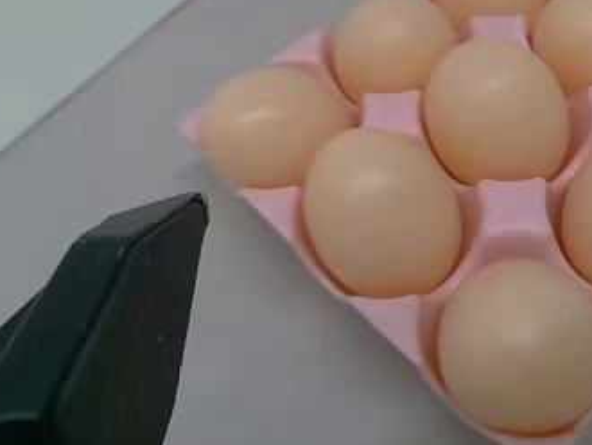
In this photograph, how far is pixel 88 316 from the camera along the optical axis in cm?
7.0

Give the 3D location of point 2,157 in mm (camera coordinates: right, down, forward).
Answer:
(-96, -22, 244)

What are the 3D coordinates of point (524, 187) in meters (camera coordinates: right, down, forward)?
(0.057, -0.009, 0.172)

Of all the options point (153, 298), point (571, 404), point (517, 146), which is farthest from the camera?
point (517, 146)

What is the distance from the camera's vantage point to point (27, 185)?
9.25 inches

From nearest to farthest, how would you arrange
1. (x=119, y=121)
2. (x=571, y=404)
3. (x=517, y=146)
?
(x=571, y=404)
(x=517, y=146)
(x=119, y=121)

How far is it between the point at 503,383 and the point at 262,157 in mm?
82

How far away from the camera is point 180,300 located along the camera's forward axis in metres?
0.10

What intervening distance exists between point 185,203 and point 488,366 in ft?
0.27

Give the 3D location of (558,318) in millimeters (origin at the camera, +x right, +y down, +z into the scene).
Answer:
(57, 21, 150)

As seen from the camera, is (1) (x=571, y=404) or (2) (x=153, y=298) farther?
(1) (x=571, y=404)

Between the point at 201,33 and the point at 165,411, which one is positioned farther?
the point at 201,33

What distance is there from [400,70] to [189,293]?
117 mm

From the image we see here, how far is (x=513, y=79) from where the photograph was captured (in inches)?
6.90

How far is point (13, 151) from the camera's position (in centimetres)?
24.5

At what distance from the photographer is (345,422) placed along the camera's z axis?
0.18 metres

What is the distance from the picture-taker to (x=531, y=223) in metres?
0.17

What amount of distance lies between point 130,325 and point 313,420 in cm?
10.9

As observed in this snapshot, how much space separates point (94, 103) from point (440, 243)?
0.471ft

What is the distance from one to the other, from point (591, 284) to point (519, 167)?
0.112ft

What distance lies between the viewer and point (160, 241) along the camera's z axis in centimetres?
8.7

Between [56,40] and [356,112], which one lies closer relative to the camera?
[356,112]

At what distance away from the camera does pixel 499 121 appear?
0.17 meters
